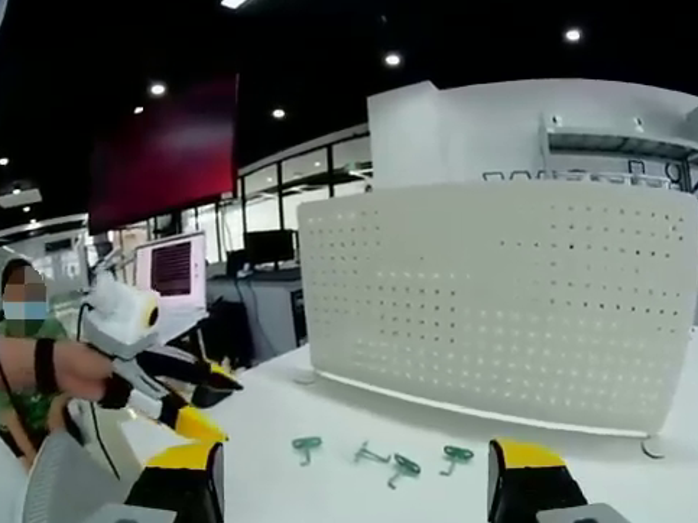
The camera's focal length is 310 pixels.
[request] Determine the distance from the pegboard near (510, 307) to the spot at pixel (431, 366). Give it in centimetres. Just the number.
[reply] 17.1
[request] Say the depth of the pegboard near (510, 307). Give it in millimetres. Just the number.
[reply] 391
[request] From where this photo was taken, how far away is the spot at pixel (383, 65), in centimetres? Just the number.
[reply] 282.3
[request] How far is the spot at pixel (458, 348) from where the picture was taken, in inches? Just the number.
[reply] 17.6
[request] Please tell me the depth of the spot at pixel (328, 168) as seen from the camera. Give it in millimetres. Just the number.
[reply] 4190
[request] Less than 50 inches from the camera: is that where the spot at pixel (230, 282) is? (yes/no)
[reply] No.
